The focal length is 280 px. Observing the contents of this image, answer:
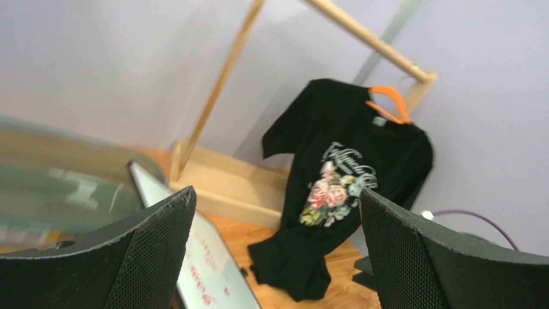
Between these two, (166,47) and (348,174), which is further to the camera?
(348,174)

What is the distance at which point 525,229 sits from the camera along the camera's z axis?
68.6 cm

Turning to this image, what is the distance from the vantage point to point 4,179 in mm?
515

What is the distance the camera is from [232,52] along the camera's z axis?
625 millimetres

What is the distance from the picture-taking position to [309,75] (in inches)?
38.10

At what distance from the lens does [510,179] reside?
2.349ft

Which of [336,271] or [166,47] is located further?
[336,271]

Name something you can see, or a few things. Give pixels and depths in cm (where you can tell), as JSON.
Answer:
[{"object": "t-shirt", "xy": [361, 148], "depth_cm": 83.3}, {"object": "hanger", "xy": [390, 103]}]

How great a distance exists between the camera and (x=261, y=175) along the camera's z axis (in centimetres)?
97.9

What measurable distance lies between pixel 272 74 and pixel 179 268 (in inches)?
32.58

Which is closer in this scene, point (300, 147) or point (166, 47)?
point (166, 47)

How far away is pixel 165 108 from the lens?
77.4 centimetres

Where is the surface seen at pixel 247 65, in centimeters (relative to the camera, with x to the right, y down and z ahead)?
(-9.1, -27.2, 82.4)

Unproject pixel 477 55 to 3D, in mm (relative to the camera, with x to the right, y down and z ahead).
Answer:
(575, -293, 794)

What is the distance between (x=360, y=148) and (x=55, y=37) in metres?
0.782

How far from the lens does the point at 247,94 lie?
0.886 m

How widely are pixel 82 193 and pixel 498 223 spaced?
1003 millimetres

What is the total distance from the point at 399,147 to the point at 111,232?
31.95 inches
